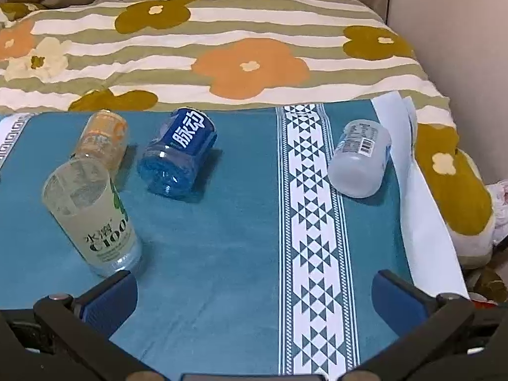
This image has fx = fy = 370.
[request] With x increasing to the right across the image, is the x-coordinate of the white cup at (360, 165) less than that of the orange-labelled cup at (101, 140)?
[reply] no
[request] To list the white cup at (360, 165) ahead of the orange-labelled cup at (101, 140) when naming things across the image from one edge to the other, which edge, left or right, do you begin at?
[reply] right
